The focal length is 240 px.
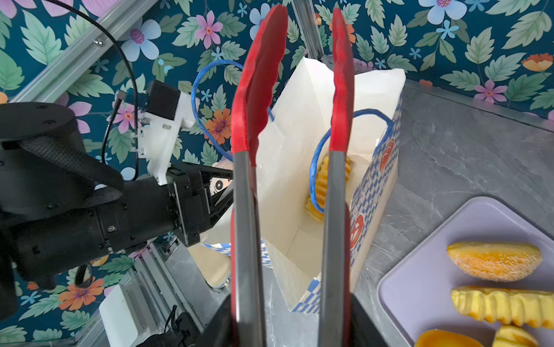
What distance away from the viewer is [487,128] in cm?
46.1

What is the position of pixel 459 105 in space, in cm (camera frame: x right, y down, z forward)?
(40.6, -14.1, 50.5)

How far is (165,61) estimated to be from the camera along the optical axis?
0.508 m

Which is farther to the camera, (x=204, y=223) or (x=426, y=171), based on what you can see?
(x=426, y=171)

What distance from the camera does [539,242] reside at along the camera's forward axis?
359 millimetres

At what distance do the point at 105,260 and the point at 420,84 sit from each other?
0.884 m

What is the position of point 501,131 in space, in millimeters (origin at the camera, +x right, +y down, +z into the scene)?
(448, -78, 448)

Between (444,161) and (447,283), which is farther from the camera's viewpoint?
(444,161)

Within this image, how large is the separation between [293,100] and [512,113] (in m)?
0.476

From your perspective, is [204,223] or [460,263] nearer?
[204,223]

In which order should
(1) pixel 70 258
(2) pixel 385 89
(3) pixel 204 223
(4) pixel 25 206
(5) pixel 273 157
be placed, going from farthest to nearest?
(5) pixel 273 157 > (2) pixel 385 89 > (3) pixel 204 223 > (1) pixel 70 258 > (4) pixel 25 206

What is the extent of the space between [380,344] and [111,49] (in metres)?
0.559

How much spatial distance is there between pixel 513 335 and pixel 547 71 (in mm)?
411

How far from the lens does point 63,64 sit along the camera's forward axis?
1.244ft

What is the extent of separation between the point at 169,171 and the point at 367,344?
0.224 metres

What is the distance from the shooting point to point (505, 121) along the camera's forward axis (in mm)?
454

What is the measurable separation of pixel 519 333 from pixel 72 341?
0.924 m

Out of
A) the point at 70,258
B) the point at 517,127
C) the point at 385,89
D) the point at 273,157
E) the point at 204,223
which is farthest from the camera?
the point at 517,127

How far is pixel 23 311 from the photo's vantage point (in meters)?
0.537

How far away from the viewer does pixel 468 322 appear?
0.357 metres

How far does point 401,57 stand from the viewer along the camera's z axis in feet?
1.868

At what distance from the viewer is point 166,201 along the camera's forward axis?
0.236m

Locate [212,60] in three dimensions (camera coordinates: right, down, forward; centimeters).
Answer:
(-15.3, -25.5, 57.6)
